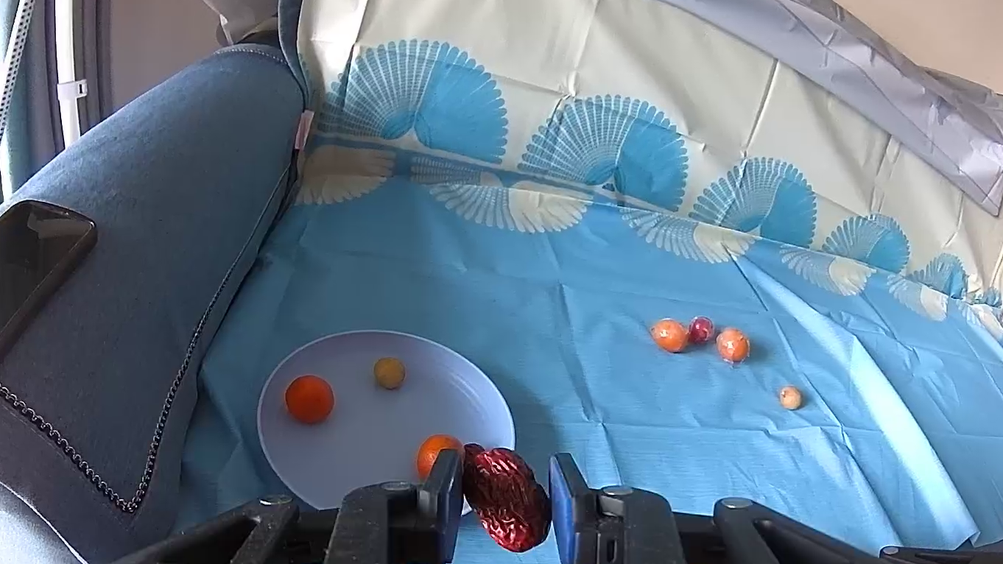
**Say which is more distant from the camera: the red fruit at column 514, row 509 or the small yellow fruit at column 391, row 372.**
the small yellow fruit

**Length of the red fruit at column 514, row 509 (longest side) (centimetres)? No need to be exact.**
3 cm

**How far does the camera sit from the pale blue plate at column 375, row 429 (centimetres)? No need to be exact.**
42 cm

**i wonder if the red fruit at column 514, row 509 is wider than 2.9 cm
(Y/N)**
N

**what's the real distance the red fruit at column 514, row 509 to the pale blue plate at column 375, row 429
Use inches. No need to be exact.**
12 in

